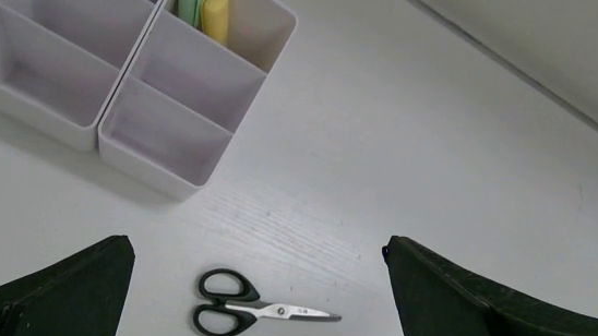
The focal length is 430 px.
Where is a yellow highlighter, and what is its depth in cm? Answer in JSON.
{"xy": [215, 6], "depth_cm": 33.1}
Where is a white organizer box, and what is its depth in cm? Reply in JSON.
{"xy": [68, 27], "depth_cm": 37.6}
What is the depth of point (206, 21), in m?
0.347
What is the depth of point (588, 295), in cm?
61.3
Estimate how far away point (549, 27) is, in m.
0.585
